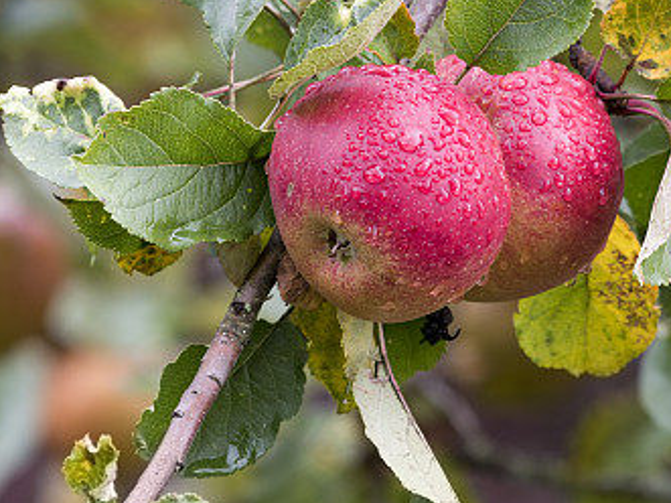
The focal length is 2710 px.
Looking at the ripe red apple at (388, 191) and the yellow leaf at (592, 315), the camera sits closer to the ripe red apple.
The ripe red apple at (388, 191) is roughly 6.4 cm across.
